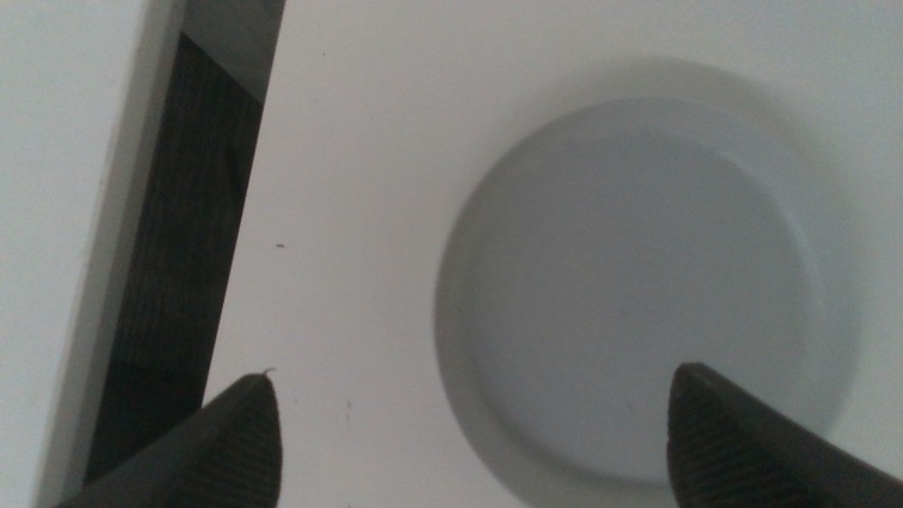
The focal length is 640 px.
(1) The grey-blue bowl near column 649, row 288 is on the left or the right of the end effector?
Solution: I'd say right.
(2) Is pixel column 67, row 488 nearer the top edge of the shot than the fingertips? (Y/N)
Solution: N.
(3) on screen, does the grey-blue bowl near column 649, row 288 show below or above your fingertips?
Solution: The grey-blue bowl near column 649, row 288 appears above the fingertips in the picture.
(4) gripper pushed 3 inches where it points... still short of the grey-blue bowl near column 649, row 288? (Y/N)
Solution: Y.
